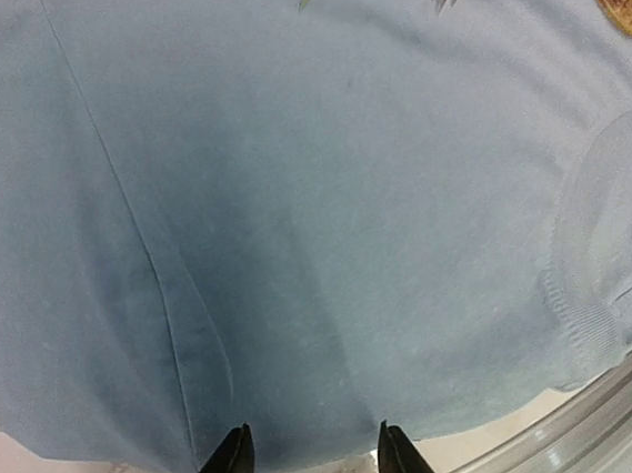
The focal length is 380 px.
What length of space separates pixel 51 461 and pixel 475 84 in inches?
8.17

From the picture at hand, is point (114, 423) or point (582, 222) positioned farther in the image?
point (582, 222)

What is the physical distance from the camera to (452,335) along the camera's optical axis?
4.51 inches

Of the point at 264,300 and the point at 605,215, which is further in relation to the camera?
the point at 605,215

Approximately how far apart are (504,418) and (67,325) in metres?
0.165

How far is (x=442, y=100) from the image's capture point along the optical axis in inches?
4.50

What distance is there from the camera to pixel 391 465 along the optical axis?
0.243 feet

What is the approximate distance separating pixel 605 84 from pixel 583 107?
0.026 metres

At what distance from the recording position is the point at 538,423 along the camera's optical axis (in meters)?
0.131

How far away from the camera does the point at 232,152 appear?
0.104 meters

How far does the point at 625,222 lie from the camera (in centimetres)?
12.9

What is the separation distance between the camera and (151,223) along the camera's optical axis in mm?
102

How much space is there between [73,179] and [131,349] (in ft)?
0.181

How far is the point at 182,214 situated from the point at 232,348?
0.136 ft

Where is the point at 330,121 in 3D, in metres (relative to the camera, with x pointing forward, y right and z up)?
(0.109, 0.004, 0.034)

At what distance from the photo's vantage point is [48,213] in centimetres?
9.7

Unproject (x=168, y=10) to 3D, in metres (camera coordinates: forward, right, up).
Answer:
(0.100, -0.047, 0.074)

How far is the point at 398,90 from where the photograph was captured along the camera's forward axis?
0.367ft

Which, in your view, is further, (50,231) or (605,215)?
(605,215)

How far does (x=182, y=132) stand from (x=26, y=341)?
8.7cm

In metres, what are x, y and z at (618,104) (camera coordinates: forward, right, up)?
(0.130, 0.142, 0.064)
